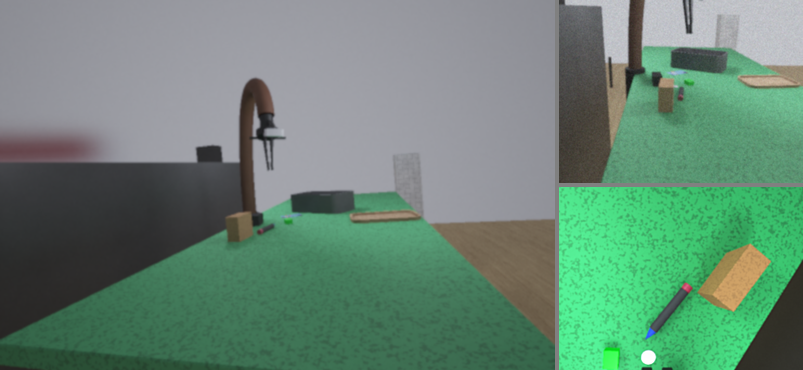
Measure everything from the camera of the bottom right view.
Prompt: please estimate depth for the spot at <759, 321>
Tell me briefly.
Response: The distance from the camera to the spot at <759, 321> is 33.6 centimeters.

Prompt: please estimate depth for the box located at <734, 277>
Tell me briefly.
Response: The distance from the camera to the box located at <734, 277> is 24.8 centimeters.

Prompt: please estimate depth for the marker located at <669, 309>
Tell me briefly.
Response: The distance from the camera to the marker located at <669, 309> is 28.4 centimeters.

